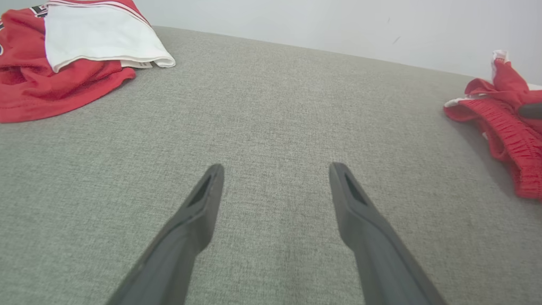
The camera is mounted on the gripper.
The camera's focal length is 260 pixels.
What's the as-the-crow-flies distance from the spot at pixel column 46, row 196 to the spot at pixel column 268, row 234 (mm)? About 151 millimetres.
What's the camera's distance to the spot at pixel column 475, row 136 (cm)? Estimated at 26.3 centimetres.
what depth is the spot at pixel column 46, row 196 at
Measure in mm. I'd say 167 millimetres.
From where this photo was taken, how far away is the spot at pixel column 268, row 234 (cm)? Roughly 16.3 centimetres.
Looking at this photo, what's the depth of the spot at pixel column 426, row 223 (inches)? 7.1 inches from the camera.
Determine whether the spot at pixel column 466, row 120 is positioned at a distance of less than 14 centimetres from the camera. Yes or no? No.
